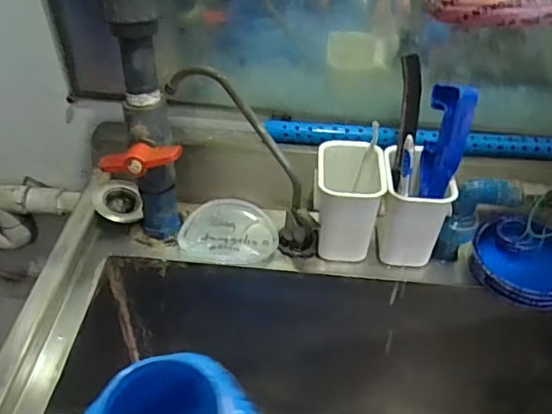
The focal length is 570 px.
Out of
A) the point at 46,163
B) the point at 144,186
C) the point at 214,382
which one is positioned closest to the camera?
the point at 214,382

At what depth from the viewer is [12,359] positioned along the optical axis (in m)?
0.521

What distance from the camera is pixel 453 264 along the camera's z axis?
2.229 ft

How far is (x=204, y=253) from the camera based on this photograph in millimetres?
660

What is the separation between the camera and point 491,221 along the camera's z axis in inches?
26.69

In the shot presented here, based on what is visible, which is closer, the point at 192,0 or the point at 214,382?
the point at 214,382

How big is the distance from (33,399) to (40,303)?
0.307 ft

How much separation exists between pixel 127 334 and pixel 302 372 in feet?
1.027

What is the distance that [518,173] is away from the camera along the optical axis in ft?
2.279

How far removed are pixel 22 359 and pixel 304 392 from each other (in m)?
0.508

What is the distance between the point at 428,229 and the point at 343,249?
0.095 metres

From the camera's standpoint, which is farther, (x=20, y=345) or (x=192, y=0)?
(x=192, y=0)

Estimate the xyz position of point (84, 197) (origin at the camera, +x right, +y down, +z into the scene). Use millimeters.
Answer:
(-236, -12, 699)

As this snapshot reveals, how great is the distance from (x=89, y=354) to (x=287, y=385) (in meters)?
0.375

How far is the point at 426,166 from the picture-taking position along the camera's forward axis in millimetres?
618

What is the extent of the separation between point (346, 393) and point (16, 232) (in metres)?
0.580

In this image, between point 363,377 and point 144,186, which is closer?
point 144,186

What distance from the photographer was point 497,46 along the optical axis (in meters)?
0.635

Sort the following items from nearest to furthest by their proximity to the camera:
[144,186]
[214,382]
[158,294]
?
1. [214,382]
2. [144,186]
3. [158,294]

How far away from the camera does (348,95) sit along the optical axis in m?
0.724

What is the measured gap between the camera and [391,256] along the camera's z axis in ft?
2.128

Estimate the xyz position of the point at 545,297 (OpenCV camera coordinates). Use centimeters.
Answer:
(29.2, 9.8, 61.3)

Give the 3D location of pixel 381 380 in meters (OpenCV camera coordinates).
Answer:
(0.167, 0.277, 0.900)
